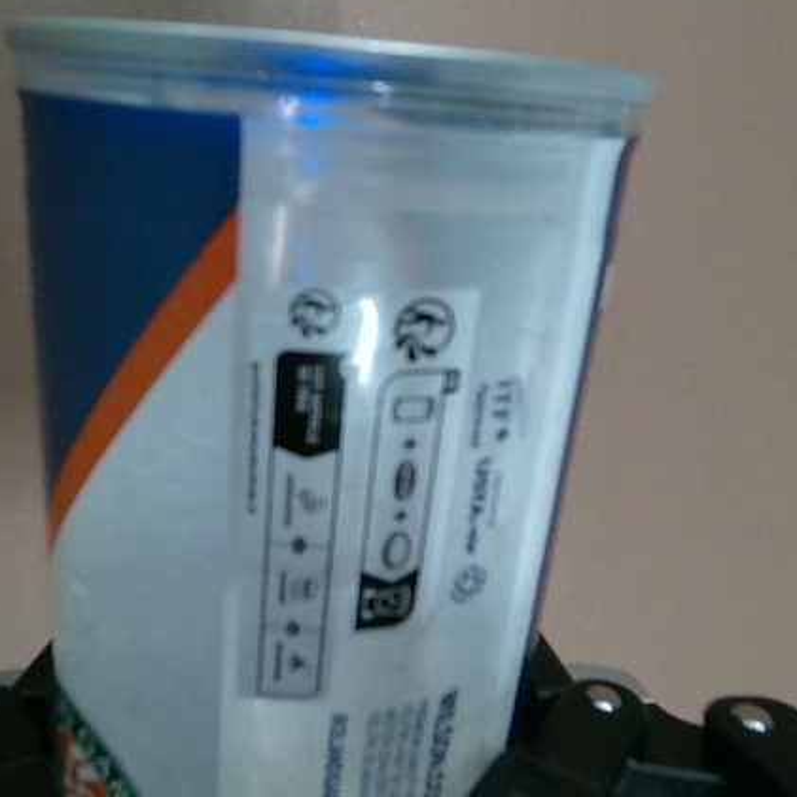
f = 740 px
how far sideways is the can at [332, 381] from the tool tip
0.8 cm right.
From the wrist camera's point of view, how high or low is the can at [332, 381] relative to the gripper's aim?
6.5 cm up.
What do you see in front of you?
A clear plastic can with a blue, orange and white label and printed recycling symbols stands close up between black gripper parts, against a plain pinkish-beige background.
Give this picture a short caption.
Clear tennis ball can near black gripper
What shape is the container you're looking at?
Cylindrical
